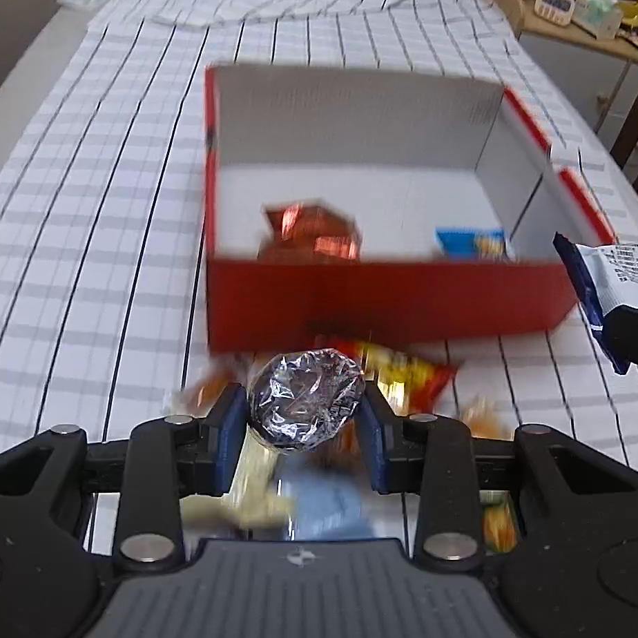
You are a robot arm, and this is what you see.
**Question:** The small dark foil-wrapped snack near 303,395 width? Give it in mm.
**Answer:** 30 millimeters

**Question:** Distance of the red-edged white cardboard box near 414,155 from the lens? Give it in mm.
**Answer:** 498 millimeters

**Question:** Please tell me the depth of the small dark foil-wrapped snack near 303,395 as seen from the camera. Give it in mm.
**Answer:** 138 millimeters

